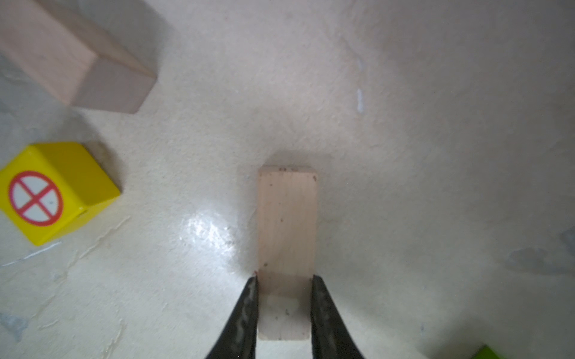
- Give me the direct distance from the surface at column 523, row 235 to the surface at column 118, row 77. Use cm. Leave out the unit.
= 18.9
- does the surface at column 451, row 282 exceed 7 centimetres in distance from the camera
True or false?
= true
- Tell me the distance from the camera to the surface at column 523, row 235. Use cm. Leave out the unit.
= 10.1
- What's the straight distance from the surface at column 215, row 212 over to the surface at column 355, row 309? Use cm. Leave out the unit.
= 8.8
- distance camera the surface at column 160, row 323
Use cm. Leave out the unit.
= 11.1
- How far back from the lens is the surface at column 215, row 212? Use cm. Leave out the unit.
= 9.9
